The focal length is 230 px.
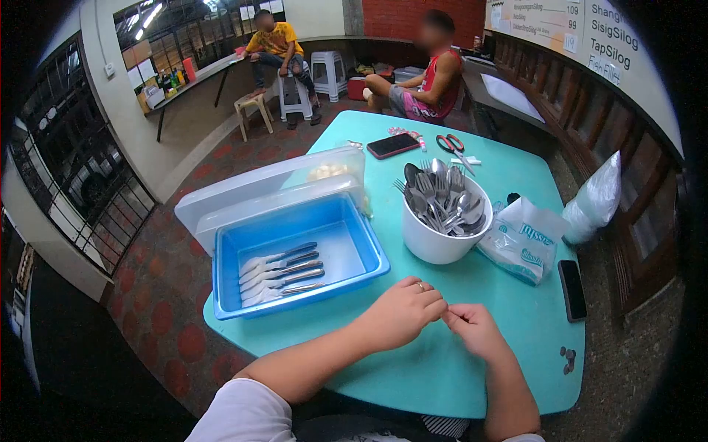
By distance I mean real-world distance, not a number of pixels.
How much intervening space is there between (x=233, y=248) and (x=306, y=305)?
20.1 cm

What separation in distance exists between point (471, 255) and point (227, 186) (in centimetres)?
47.2

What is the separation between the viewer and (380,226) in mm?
514

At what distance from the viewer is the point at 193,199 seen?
0.268 m

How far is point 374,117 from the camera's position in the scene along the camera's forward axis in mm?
801

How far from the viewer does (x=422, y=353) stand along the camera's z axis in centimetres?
33.0

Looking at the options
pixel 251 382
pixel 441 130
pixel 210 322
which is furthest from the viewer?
pixel 441 130

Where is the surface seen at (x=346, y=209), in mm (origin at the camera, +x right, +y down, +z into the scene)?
(-1, -37, 470)

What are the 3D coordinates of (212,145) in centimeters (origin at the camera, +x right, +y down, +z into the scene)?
(-142.5, -87.9, 199.4)

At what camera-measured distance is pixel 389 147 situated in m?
0.675

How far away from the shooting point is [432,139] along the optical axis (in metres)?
0.697

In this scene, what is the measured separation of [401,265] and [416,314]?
0.205 metres

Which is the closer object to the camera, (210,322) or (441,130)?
(210,322)

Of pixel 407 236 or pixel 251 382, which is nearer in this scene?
pixel 251 382

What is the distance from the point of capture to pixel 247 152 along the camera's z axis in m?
2.006

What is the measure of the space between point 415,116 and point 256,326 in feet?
4.399

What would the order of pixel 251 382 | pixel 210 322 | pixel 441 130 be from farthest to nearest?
pixel 441 130 > pixel 210 322 > pixel 251 382

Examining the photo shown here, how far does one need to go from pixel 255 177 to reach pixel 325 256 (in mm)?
239

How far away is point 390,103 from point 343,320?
1302 mm

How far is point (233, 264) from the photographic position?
0.425 m

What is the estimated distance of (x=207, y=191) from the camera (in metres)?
0.279

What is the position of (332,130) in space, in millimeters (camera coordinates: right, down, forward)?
(-50, -346, 756)
